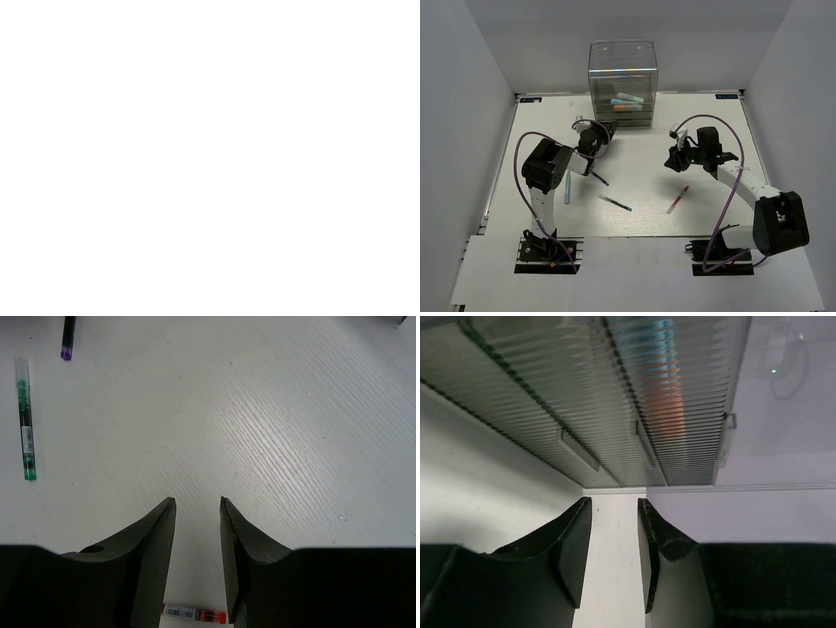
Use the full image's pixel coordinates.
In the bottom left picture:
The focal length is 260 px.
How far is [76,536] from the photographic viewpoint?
0.263 metres

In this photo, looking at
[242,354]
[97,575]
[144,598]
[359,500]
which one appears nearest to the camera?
[97,575]

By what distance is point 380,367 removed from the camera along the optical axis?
23.7 centimetres

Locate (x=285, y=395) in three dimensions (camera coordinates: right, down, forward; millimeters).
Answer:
(75, -78, 246)

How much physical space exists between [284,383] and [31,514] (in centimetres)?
29.8

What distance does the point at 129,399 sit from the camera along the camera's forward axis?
0.881ft

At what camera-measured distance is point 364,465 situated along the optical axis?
0.758 ft

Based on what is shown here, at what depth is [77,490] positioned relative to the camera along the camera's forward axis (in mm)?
267

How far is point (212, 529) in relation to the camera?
24.4cm

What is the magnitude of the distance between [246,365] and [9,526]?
12.00 inches

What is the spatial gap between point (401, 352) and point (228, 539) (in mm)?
261

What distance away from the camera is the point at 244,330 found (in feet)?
0.845

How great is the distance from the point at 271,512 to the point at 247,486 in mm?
33

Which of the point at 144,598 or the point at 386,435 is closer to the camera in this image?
the point at 144,598

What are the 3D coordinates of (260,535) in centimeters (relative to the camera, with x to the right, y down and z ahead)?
(1.9, 2.2, 9.2)

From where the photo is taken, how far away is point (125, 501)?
0.849 ft
